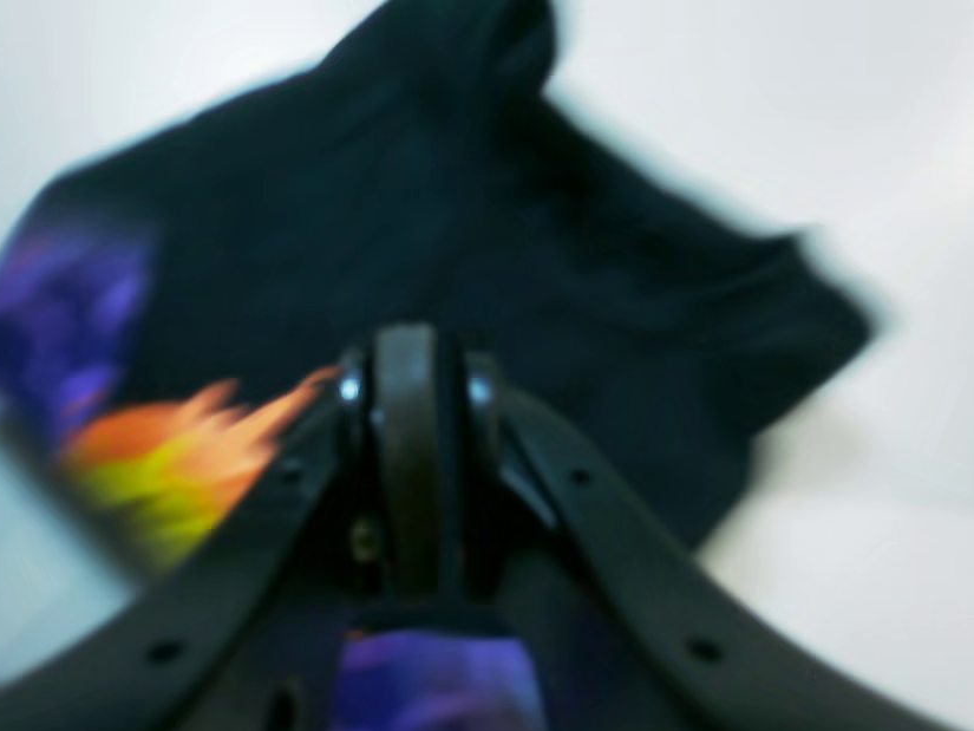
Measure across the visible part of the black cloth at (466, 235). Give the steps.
True size ≈ 27.8 cm
Edge pixels: (120, 152), (867, 333)
Size in the image = √((867 - 120)² + (333 - 152)²) = 769 px
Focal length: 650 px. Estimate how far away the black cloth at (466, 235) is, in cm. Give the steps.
Depth = focal length × true size / size in the image = 650 × 27.8 / 769 = 23.5 cm
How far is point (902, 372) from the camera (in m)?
0.24
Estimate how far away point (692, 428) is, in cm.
22.4
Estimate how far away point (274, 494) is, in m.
0.08
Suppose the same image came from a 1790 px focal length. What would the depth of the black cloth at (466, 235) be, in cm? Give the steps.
Depth = focal length × true size / size in the image = 1790 × 27.8 / 769 = 64.7 cm
